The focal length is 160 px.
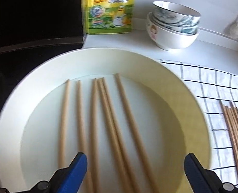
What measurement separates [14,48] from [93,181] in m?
0.433

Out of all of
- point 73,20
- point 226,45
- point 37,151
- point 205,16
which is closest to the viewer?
point 37,151

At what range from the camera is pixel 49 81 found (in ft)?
0.829

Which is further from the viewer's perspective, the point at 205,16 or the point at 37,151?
the point at 205,16

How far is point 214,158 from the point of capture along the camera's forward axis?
0.743ft

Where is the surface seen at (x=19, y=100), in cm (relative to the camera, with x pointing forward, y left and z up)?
(20.8, 15.5, -0.2)

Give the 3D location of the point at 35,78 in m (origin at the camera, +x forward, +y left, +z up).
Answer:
(0.225, 0.135, 0.032)

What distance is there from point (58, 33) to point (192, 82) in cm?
35.8

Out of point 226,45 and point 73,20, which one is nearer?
point 73,20

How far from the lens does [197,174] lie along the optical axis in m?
0.081

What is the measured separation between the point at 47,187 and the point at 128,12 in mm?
428

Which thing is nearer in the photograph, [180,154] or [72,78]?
[180,154]

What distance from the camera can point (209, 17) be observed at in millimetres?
389

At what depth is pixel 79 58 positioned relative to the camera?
0.841ft

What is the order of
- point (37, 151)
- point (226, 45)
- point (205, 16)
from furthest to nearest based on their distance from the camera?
point (226, 45) > point (205, 16) > point (37, 151)

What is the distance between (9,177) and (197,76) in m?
0.400

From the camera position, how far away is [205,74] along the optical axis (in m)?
0.329

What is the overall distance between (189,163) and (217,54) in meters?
0.456

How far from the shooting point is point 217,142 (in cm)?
24.5

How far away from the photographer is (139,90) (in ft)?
0.901

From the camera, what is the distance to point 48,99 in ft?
0.836

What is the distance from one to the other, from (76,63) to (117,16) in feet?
0.703

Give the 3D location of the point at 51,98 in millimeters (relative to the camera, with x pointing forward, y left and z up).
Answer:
(256, 118, -2)
